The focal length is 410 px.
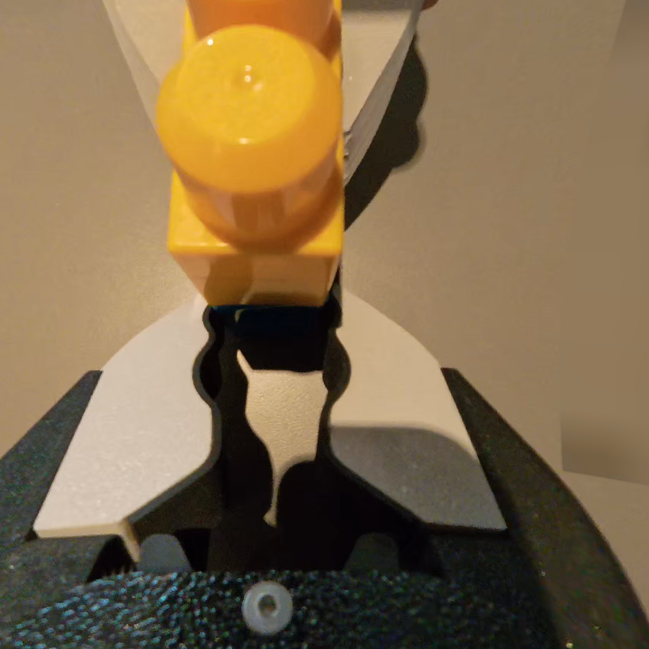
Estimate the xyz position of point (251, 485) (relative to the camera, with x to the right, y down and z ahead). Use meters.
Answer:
(-0.025, 0.054, 0.132)

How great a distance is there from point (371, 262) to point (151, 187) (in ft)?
0.293

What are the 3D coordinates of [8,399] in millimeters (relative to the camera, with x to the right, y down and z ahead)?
(-111, 27, 129)

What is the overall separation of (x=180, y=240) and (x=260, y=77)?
0.029 metres

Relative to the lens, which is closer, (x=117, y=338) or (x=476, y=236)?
(x=117, y=338)

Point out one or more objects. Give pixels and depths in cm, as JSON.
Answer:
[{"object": "yellow block", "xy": [254, 119], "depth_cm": 5.3}]

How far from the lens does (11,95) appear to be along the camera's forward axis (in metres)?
0.154

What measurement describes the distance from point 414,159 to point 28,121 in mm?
155

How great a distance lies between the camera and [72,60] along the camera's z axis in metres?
0.160

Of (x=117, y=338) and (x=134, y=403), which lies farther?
(x=117, y=338)

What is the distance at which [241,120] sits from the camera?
0.053 metres

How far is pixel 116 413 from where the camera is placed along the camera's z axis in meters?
0.076

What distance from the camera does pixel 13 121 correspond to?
0.151m

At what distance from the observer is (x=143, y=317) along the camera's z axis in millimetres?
141

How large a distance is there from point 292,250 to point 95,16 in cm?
17.7

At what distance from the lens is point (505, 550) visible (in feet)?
0.210

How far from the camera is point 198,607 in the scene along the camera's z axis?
4.7 centimetres
